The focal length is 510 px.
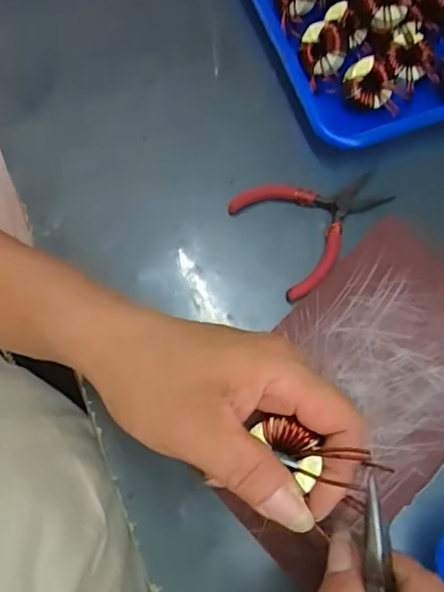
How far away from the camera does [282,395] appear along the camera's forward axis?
229mm

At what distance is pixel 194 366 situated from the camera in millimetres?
221

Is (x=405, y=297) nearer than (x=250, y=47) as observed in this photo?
Yes

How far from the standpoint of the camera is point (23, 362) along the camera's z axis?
15.71 inches

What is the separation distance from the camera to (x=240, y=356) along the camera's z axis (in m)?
0.233

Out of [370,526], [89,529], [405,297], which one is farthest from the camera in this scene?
[405,297]

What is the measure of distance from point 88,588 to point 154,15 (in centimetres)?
47.8

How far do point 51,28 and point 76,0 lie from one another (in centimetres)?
4.9

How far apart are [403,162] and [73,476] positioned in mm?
334

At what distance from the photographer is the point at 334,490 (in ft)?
0.753

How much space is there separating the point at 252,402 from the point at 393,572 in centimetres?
9.7

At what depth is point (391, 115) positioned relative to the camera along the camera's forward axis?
0.403 metres

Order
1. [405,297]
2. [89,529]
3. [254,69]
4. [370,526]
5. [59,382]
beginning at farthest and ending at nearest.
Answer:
1. [254,69]
2. [59,382]
3. [405,297]
4. [89,529]
5. [370,526]

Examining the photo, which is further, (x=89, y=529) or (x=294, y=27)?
(x=294, y=27)

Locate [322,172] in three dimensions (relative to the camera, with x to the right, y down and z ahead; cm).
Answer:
(8.0, -9.8, 40.4)

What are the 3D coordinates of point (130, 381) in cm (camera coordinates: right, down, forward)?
(-4.1, 3.8, 22.9)

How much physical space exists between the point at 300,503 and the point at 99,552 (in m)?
0.160

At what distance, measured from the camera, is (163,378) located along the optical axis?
0.709ft

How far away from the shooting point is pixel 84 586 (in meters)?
0.297

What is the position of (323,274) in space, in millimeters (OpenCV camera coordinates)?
(73, -16, 368)

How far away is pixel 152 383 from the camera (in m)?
0.219

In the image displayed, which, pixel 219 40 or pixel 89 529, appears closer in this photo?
pixel 89 529

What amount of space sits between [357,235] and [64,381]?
26.3 cm
